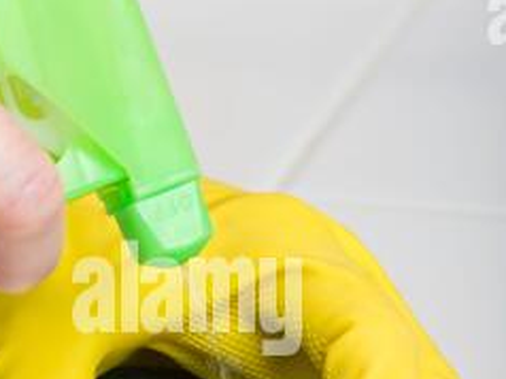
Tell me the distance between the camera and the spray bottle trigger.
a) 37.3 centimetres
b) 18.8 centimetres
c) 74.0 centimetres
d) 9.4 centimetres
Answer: c
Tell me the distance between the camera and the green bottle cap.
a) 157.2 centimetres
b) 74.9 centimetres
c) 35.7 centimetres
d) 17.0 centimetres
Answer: b
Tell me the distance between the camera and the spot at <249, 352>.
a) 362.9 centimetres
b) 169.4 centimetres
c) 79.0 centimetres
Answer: c
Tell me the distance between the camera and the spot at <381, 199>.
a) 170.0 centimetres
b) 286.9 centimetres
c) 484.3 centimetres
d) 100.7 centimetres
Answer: d
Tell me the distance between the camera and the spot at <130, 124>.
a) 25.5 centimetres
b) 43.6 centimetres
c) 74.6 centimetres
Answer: c
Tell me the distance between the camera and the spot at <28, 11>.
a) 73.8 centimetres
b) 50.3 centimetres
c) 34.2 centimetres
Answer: a
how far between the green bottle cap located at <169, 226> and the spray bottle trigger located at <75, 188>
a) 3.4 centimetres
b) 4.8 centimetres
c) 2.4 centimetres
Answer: c
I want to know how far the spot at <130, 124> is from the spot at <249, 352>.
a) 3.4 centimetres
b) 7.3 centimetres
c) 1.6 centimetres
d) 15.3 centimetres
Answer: b
